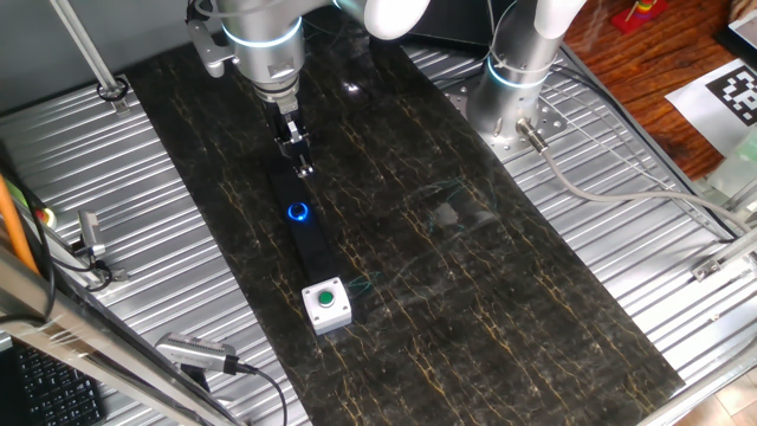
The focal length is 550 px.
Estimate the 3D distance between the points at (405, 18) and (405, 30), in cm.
2.0
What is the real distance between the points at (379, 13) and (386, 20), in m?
0.013
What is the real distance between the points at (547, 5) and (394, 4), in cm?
38.6
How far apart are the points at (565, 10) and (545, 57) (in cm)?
11.6
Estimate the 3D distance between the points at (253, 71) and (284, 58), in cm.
4.7
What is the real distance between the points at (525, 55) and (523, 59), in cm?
1.3
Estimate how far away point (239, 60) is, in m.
0.724
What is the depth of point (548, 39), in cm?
97.5
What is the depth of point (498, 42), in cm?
103.6
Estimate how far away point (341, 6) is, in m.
0.658
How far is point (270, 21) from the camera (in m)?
0.653
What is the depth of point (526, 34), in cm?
97.0
